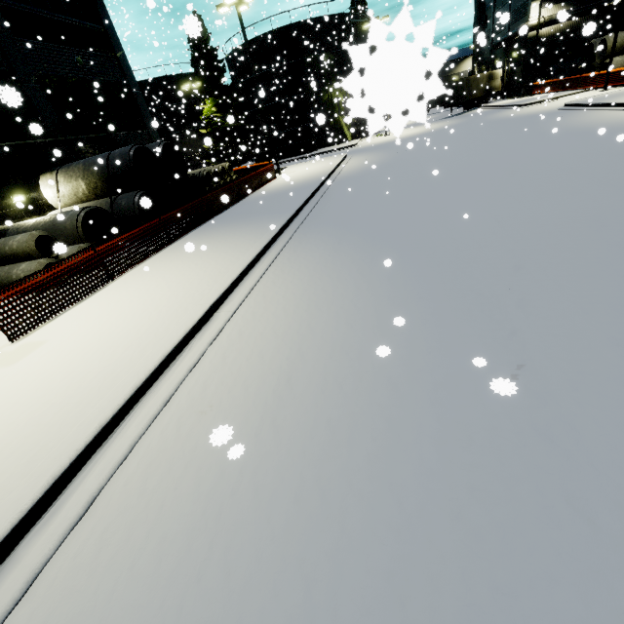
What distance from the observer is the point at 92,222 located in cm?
1280

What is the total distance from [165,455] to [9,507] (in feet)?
4.49

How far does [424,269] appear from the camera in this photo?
19.4 ft

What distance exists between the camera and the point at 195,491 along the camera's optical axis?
9.96ft

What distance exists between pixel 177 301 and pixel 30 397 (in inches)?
110

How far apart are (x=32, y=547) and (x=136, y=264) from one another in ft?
27.9

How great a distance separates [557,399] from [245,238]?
343 inches

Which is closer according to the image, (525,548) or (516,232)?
(525,548)

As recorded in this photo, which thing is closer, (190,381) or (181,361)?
(190,381)

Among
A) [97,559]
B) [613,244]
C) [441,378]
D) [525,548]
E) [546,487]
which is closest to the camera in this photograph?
[525,548]

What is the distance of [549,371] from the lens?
3.29m

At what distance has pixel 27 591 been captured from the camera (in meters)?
2.60

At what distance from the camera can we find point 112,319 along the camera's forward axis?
21.5 feet

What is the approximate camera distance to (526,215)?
702 cm

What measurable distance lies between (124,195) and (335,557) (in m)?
16.1

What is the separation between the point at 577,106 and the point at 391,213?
21.0 metres

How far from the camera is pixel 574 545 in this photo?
2.07 m

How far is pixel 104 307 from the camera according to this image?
725 centimetres

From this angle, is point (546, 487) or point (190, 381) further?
point (190, 381)

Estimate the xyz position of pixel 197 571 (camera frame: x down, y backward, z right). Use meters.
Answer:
(2.03, -2.44, -0.90)

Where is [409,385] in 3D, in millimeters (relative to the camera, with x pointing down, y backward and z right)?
(840, -3561, 1118)

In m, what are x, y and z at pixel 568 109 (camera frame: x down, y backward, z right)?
(-13.32, -20.55, 16.92)

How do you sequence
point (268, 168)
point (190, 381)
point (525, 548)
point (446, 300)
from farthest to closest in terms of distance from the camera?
point (268, 168)
point (446, 300)
point (190, 381)
point (525, 548)
